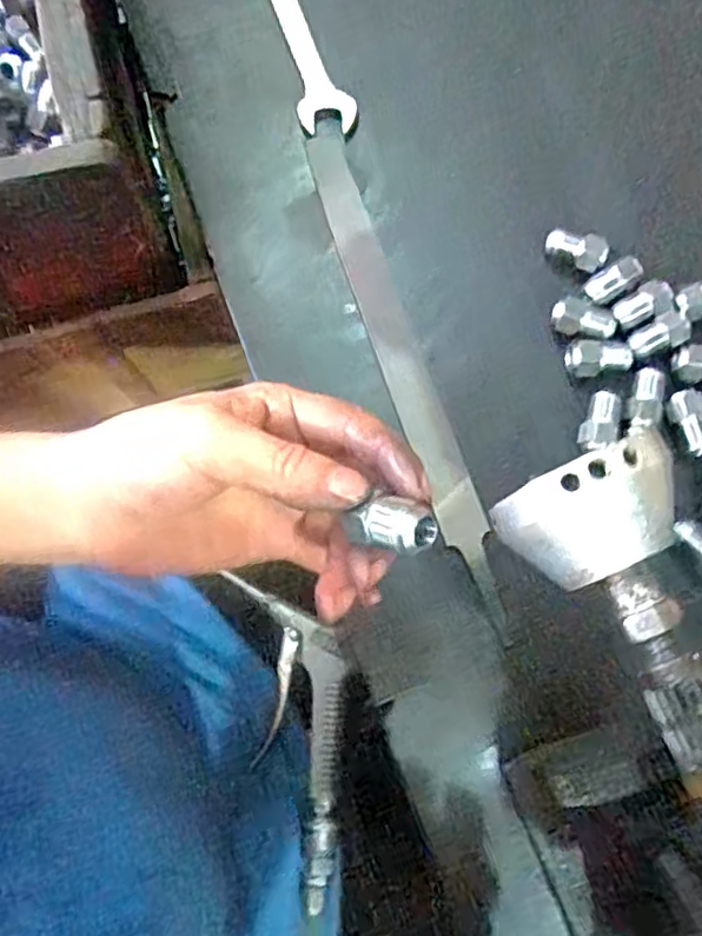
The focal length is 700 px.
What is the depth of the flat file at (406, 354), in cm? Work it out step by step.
Edges: (314, 137), (508, 642)
True span ≈ 29.5 cm
Span in pixels = sqrt((508 - 314)^2 + (642 - 137)^2) = 541 px
Distance = focal length * true span / span in pixels = 700 * 29.5 / 541 = 38.2 cm
